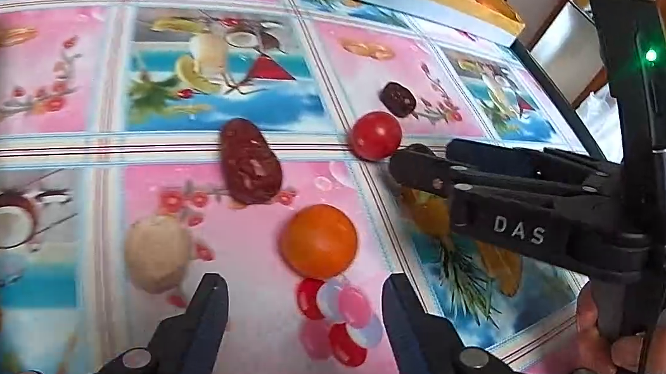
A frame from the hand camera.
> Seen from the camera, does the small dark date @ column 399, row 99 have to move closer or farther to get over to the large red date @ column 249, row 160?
closer
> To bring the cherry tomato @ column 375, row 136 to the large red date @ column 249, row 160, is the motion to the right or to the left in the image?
left
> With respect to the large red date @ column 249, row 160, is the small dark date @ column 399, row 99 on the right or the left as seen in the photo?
right
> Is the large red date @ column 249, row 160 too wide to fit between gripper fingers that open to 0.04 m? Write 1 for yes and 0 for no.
0
